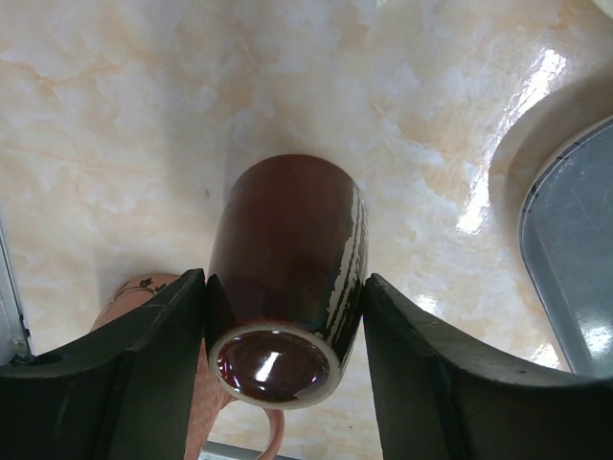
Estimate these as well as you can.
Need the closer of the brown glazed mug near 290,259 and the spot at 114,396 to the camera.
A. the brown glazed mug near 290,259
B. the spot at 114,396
B
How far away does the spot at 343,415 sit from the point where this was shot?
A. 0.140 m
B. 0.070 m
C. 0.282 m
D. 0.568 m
C
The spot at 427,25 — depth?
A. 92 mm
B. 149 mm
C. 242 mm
B
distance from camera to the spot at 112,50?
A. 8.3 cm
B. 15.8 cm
B
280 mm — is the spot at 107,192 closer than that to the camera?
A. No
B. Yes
B
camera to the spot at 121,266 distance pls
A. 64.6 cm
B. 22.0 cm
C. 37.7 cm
B
